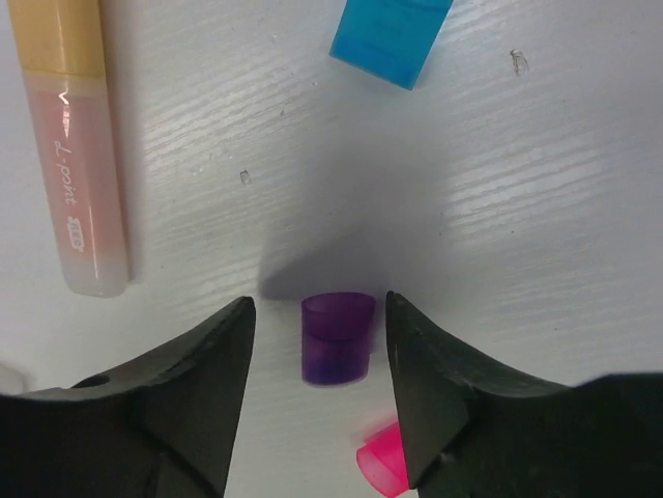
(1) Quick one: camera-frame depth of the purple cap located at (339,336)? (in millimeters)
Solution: Somewhere near 137mm.
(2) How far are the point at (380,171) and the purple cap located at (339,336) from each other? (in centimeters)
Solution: approx 5.6cm
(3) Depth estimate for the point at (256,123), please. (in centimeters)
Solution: Approximately 13.1cm.
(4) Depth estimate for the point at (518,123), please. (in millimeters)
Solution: Looks like 123mm.
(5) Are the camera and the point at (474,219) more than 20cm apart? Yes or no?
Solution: no
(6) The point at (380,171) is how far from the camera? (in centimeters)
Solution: It's about 13.3cm away.
